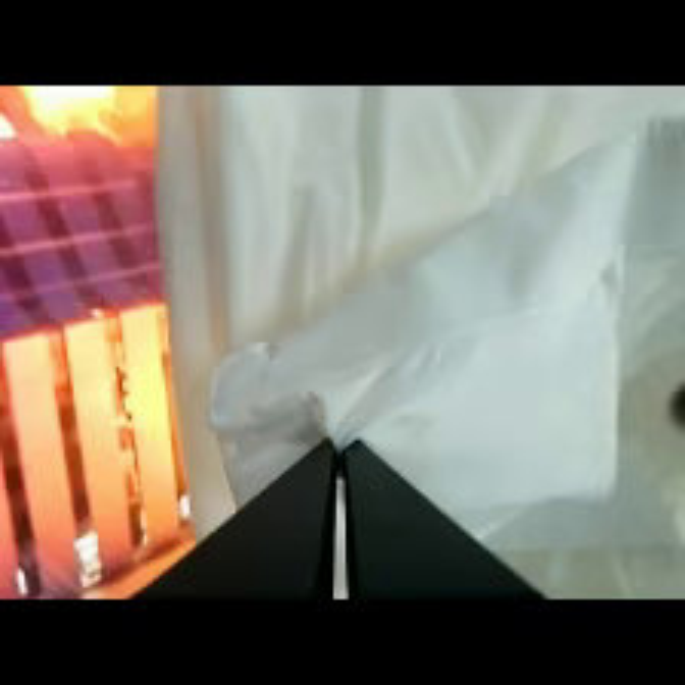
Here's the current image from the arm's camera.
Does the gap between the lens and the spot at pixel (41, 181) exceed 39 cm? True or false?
false

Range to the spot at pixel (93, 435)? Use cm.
24.8 cm

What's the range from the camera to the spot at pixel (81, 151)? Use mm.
234 mm

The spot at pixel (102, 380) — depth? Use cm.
24.8 cm

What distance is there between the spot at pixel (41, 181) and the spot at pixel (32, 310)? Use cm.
4.0 cm

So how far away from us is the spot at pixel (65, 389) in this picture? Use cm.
24.0 cm

